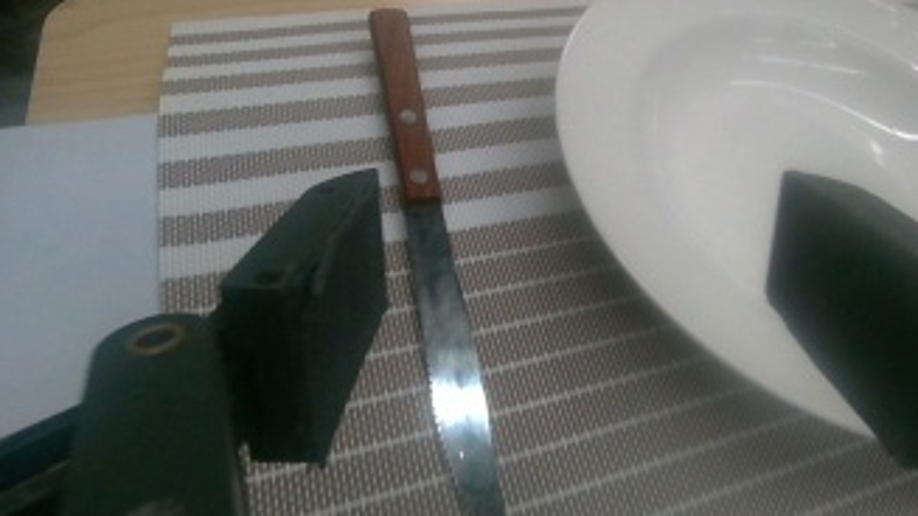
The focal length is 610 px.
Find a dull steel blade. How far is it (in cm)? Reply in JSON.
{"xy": [430, 245], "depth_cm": 20.3}
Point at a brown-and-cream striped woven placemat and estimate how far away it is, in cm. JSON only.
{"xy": [273, 130], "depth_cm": 22.3}
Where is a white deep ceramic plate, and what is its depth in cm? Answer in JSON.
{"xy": [818, 130], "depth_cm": 25.8}
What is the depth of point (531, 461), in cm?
17.5
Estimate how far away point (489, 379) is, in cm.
18.5
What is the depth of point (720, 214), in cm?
22.4
